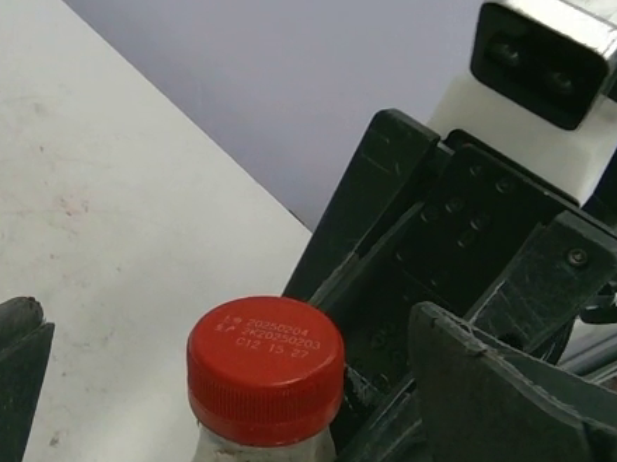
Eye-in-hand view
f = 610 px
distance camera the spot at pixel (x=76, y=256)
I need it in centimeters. 49 centimeters
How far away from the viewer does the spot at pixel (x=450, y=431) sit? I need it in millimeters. 123 millimeters
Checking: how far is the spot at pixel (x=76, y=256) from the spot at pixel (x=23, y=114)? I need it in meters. 0.16 meters
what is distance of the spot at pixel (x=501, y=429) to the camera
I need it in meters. 0.10 meters
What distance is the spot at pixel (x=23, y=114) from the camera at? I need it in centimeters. 55 centimeters
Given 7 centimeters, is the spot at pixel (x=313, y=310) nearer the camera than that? No
